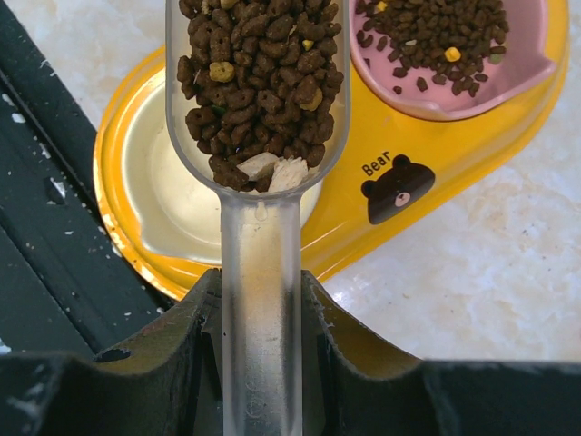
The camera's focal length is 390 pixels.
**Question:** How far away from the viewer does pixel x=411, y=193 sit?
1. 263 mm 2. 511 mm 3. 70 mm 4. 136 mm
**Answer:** 1. 263 mm

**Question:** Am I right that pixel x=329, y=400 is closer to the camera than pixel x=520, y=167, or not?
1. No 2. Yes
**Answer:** 2. Yes

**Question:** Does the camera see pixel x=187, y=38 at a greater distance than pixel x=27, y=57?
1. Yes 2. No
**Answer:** 2. No

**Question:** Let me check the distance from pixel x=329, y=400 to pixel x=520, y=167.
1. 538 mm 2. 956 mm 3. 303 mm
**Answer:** 3. 303 mm

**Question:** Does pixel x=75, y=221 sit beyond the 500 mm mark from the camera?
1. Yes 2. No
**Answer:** 2. No

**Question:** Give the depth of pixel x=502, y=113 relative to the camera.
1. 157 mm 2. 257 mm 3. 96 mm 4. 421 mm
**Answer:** 2. 257 mm

